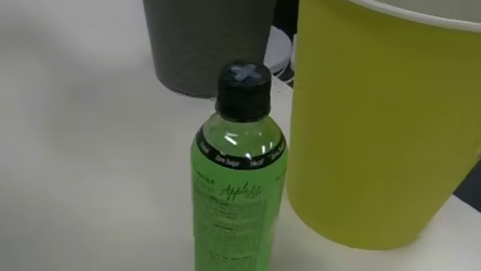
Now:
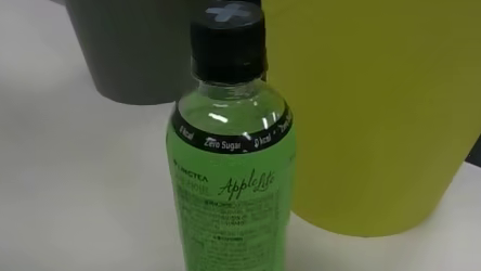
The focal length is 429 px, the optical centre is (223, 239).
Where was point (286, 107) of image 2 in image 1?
[281, 140]
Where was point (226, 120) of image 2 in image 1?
[235, 143]
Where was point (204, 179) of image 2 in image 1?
[211, 182]
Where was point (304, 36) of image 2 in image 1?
[319, 80]
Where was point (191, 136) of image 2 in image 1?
[207, 150]
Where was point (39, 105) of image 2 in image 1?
[105, 82]
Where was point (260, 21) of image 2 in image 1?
[268, 81]
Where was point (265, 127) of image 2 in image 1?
[263, 153]
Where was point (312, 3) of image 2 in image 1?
[327, 58]
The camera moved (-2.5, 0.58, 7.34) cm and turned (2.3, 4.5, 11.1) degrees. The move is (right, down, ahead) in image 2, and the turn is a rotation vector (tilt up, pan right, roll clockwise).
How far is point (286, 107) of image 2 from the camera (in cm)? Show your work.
Same point in image 1: (281, 140)
Lens distortion: small
Without the rotation = (281, 140) rotated by (-2.3, -4.5, -11.1) degrees = (229, 152)
Shift in x = 229 - 286 = -57 px
Pixels from centre = 229 - 223 = 6 px
Depth = (focal length × move right - pixels from centre × move ahead) / shift = (429 × (-2.5) - 6 × 7.34) / (-57) = (-1072.5 - 44.04) / (-57) = -1116.54 / (-57) = 19.6 cm
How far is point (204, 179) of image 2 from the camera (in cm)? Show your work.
Same point in image 1: (211, 182)
Lens distortion: small
Without the rotation = (211, 182) rotated by (-2.3, -4.5, -11.1) degrees = (168, 206)
Shift in x = 168 - 204 = -36 px
Pixels from centre = 168 - 223 = -55 px
Depth = (focal length × move right - pixels from centre × move ahead) / shift = (429 × (-2.5) - (-55) × 7.34) / (-36) = (-1072.5 - (-403.7)) / (-36) = -668.8 / (-36) = 18.6 cm
